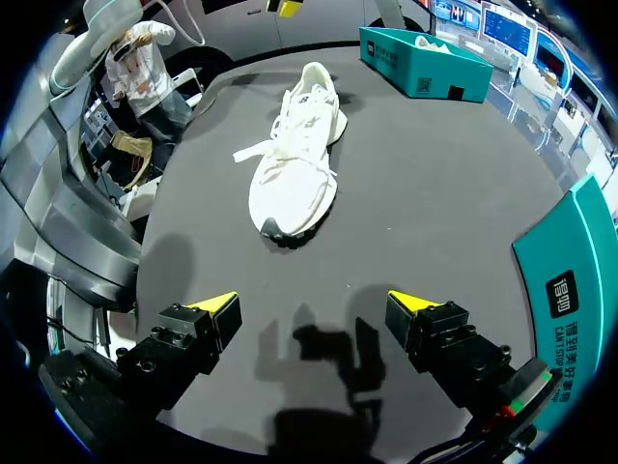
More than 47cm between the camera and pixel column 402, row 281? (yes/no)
no
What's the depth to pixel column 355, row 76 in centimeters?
48cm
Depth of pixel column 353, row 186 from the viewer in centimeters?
28cm
